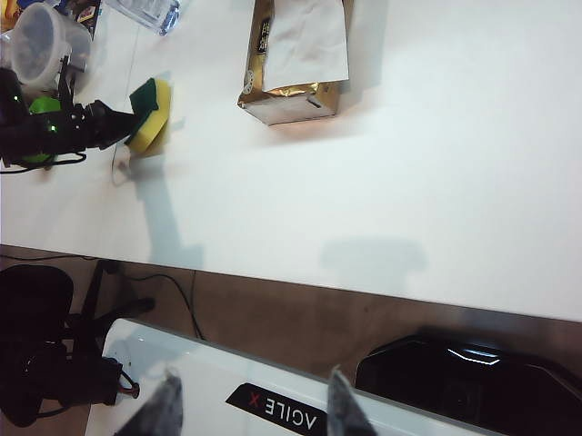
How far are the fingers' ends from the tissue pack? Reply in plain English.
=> Something like 35 cm.
